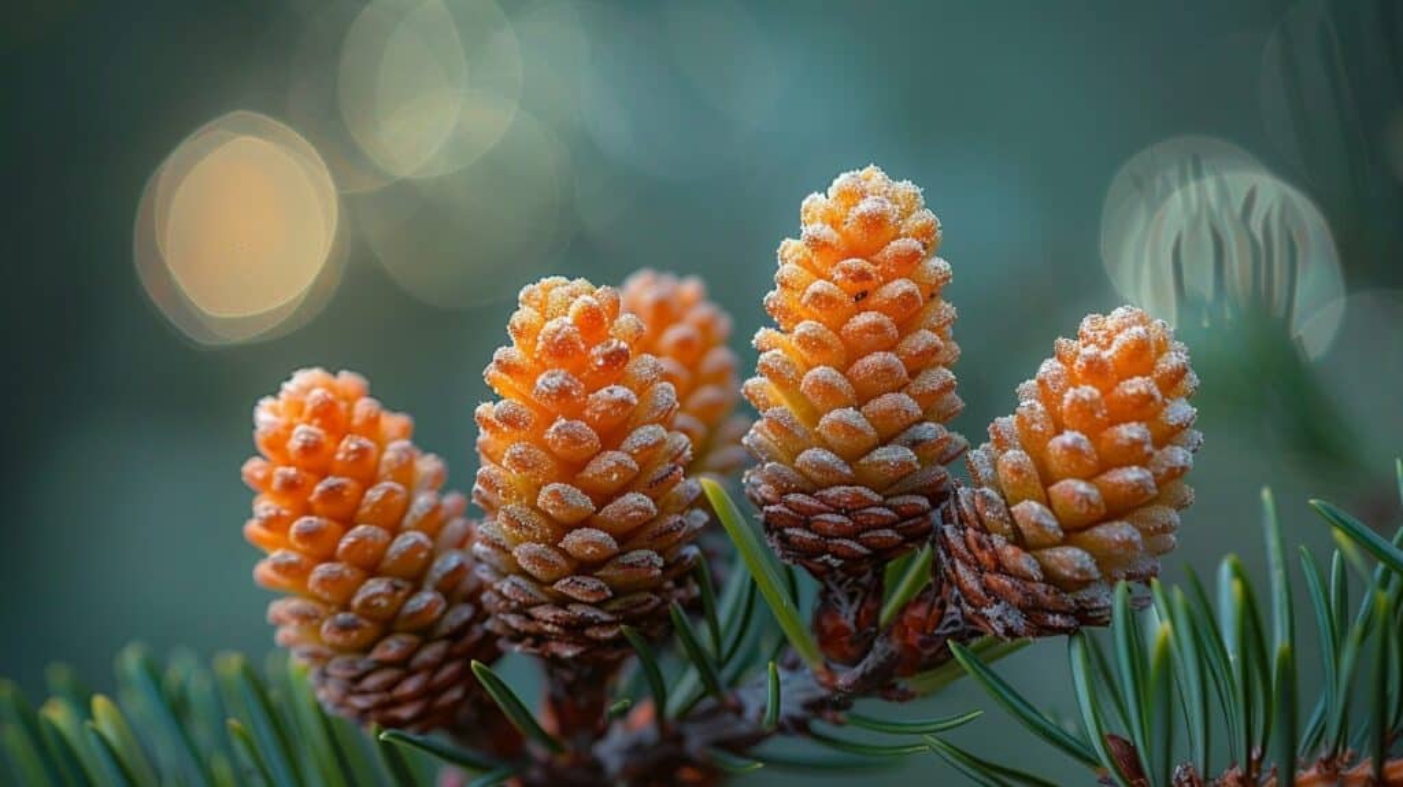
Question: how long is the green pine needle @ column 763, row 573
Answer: About 0.023 meters

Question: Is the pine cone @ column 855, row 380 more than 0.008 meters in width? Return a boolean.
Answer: True

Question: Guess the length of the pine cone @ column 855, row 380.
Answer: About 0.041 meters

